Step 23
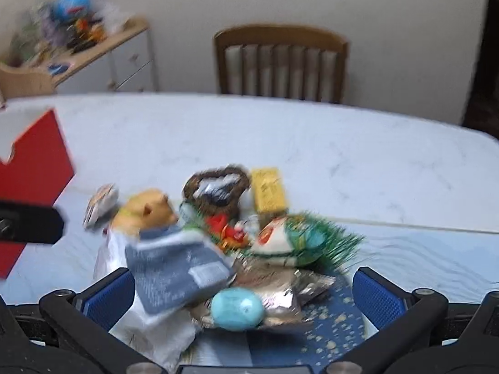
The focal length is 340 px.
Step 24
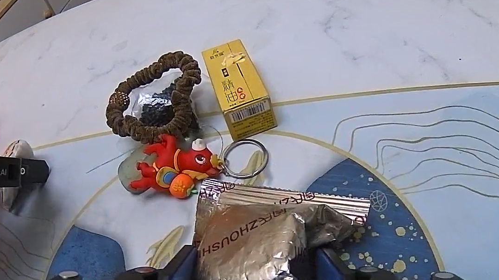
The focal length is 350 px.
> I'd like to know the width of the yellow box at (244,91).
3.0 centimeters
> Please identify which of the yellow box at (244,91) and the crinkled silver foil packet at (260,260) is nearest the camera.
The crinkled silver foil packet
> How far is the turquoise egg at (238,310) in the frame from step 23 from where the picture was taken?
22.4 centimeters
